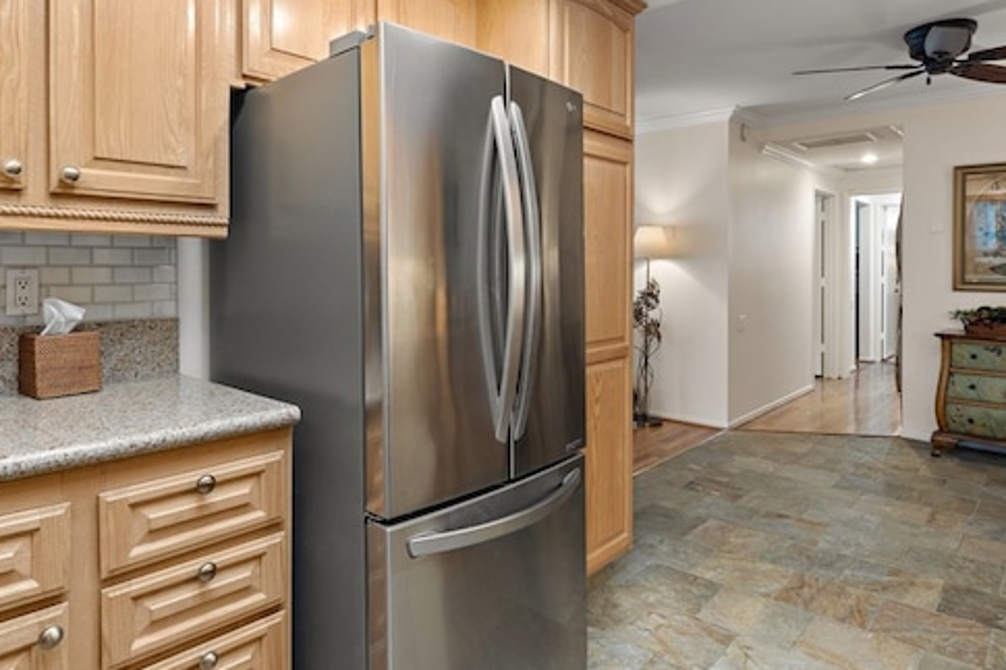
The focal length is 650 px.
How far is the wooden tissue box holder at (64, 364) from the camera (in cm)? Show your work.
Opposite edges: (17, 364), (102, 364)
Physical span ≈ 21.5 cm
Apparent span = 102 − 17 = 85 px
Depth = focal length × physical span / apparent span = 650 × 21.5 / 85 = 164.4 cm
